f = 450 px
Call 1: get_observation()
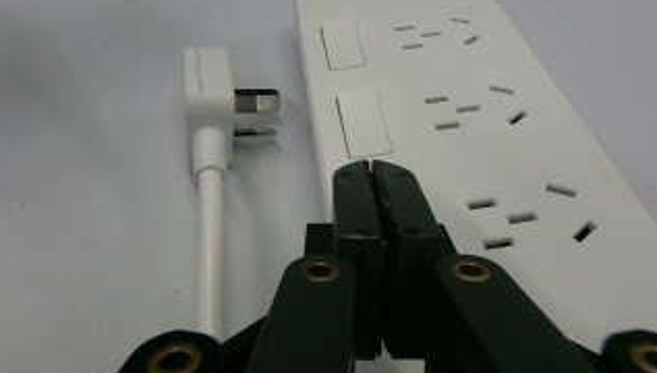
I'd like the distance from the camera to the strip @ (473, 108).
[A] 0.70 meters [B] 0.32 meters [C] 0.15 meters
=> C
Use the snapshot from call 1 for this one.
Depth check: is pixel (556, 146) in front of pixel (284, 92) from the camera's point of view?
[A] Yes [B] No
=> A
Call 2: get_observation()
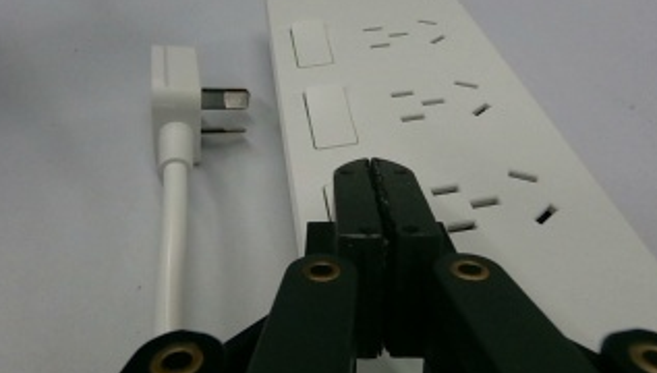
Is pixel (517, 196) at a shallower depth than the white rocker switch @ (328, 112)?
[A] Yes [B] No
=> A
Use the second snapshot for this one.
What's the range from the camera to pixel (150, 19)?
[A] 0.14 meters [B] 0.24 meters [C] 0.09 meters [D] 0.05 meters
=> B
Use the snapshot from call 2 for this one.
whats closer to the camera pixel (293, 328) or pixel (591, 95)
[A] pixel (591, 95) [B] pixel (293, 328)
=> B
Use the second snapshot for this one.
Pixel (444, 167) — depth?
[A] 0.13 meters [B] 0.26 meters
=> A
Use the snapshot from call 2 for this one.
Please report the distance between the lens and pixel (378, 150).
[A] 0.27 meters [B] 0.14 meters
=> B
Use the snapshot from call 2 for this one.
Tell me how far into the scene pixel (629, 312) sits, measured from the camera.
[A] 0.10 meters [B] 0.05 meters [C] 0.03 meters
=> A
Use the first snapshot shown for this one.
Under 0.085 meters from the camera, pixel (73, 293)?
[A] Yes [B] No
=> B
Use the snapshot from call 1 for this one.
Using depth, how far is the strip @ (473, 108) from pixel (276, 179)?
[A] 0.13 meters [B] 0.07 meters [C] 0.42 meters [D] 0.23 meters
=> B
